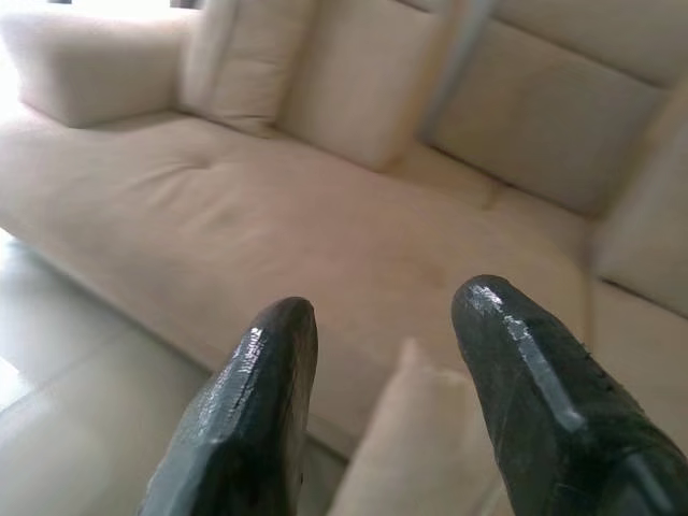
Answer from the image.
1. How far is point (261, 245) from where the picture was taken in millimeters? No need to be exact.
about 821 mm
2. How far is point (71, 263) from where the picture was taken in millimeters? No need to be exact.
about 833 mm
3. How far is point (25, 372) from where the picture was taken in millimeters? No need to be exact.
about 857 mm
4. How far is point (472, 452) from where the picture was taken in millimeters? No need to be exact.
about 432 mm
